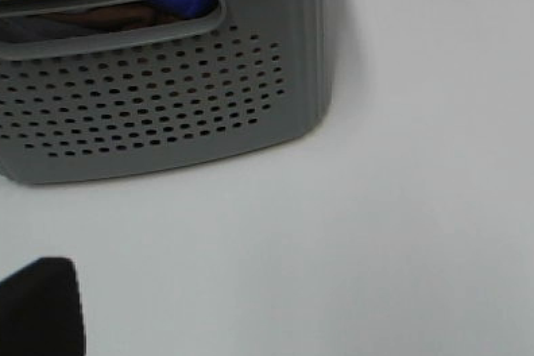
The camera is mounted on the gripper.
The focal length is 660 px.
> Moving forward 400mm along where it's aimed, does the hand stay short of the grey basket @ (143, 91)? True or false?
False
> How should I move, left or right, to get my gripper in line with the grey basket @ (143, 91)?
Left
